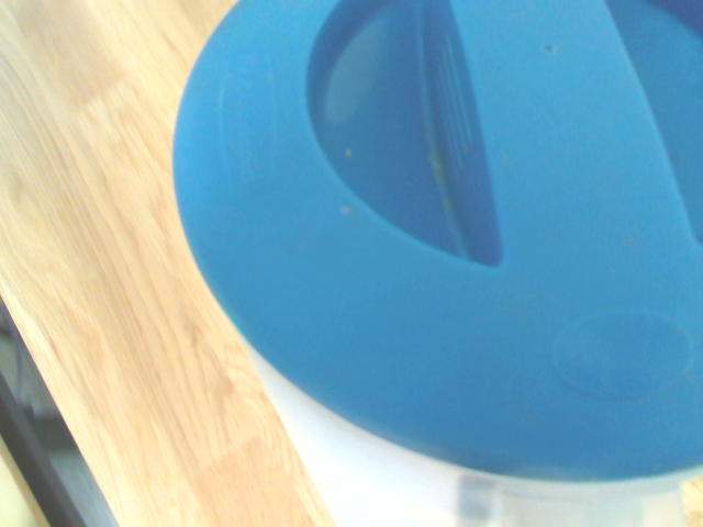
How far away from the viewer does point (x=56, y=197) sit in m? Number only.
0.44
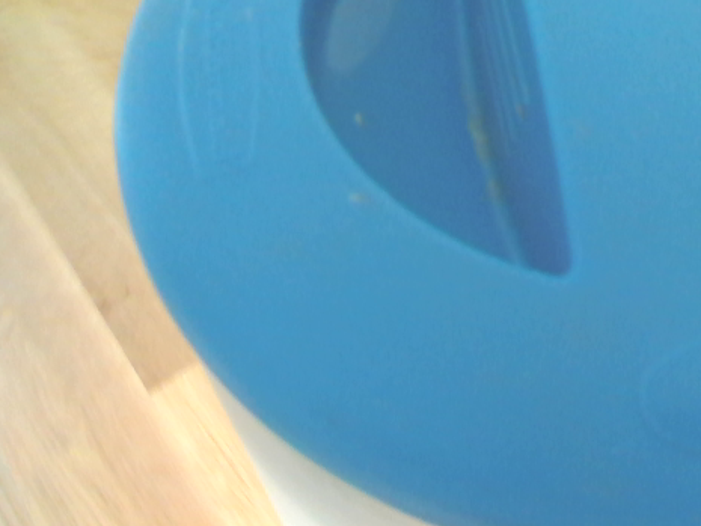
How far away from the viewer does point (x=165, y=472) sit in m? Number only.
0.58
